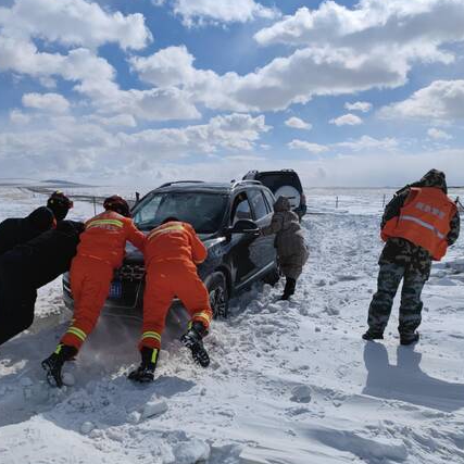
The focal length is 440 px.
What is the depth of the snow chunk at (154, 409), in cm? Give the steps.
Opposite edges: (141, 414), (168, 404)
Real span ≈ 21.1 cm
Span in pixels = sqrt((168 - 141)^2 + (414 - 404)^2) = 29 px
Depth = focal length * real span / span in pixels = 440 * 21.1 / 29 = 320.1 cm
